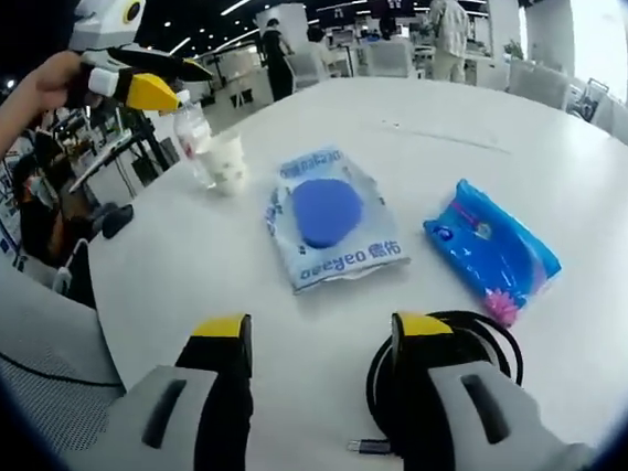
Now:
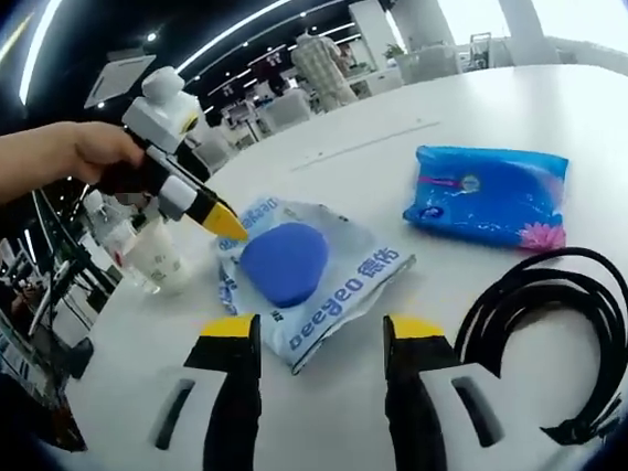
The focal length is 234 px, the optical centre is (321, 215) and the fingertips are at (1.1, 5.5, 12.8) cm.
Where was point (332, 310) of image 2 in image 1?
[338, 265]
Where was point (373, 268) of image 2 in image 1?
[378, 252]
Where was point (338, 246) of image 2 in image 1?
[367, 221]
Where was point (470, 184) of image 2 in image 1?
[484, 231]
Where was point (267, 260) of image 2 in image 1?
[313, 204]
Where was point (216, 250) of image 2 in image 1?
[276, 175]
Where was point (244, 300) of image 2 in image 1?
[284, 226]
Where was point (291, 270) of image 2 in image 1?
[326, 221]
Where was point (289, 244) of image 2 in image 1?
[334, 199]
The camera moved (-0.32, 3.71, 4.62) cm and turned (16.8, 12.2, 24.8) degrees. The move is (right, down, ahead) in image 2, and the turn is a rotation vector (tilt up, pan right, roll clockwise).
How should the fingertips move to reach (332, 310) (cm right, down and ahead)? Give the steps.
Match in image 1: (338, 265)
Lens distortion: too large to triangulate
Depth ≈ 12.2 cm
Right of the camera ≈ 0.6 cm
Down from the camera ≈ 5.2 cm
Offset = (right, down, depth) - fingertips = (0.6, 5.2, 12.2) - (1.1, 5.5, 12.8) = (-0.5, -0.3, -0.6) cm
Is that point where the fingertips would close? yes
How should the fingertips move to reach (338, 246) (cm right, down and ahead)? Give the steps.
Match in image 1: (367, 221)
Lens distortion: small
With the camera's turn undone = (367, 221) rotated by (-16.8, -12.2, -24.8) degrees = (332, 279)
Shift in y = 279 - 246 = 33 px
Pixels from centre = 279 - 215 = 64 px
Depth = (focal length · move down - pixels from centre · move ahead) / shift = (234 · 3.71 - 64 · 4.62) / 33 = (868.14 - 295.68) / 33 = 572.46 / 33 = 17.3 cm
Right of the camera = (x - centre x) · depth / focal length = (338 - 321) · 17.3 / 234 = 1.3 cm
Down from the camera = (y - centre y) · depth / focal length = (246 - 215) · 17.3 / 234 = 2.3 cm
Offset = (right, down, depth) - fingertips = (1.3, 2.3, 17.3) - (1.1, 5.5, 12.8) = (0.2, -3.2, 4.5) cm
Is that point where the fingertips would close? no
